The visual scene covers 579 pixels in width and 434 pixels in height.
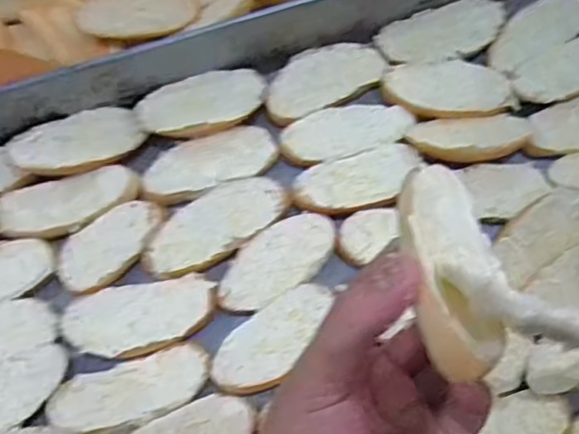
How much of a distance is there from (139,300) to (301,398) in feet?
0.719

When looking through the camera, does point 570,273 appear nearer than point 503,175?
Yes

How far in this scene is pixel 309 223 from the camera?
1.328ft

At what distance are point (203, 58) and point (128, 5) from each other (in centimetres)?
6.3

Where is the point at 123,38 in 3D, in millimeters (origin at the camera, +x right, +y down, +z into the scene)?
(-115, -125, 440)

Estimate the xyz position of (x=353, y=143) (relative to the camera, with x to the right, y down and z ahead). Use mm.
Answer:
(46, -52, 424)

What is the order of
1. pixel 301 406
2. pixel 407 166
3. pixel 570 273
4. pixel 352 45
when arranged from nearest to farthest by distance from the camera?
pixel 301 406 → pixel 570 273 → pixel 407 166 → pixel 352 45

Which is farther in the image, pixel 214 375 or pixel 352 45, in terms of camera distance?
pixel 352 45

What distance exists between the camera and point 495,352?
197 mm

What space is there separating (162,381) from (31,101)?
0.211 m

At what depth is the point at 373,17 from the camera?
0.446 metres

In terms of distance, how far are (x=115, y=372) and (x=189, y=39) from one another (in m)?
0.228

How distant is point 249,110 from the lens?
436 millimetres

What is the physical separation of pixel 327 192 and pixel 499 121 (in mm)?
131

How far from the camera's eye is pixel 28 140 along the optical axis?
0.436m

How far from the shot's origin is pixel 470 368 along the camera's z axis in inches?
7.69

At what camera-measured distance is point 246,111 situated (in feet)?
1.429

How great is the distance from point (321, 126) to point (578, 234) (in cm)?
19.1

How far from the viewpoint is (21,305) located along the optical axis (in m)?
0.409

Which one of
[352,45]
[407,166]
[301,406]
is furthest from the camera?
[352,45]

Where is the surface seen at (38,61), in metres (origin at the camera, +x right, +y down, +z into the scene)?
(-0.171, -0.107, 0.439)

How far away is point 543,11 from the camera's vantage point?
17.24 inches

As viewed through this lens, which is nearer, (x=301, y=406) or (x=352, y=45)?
(x=301, y=406)
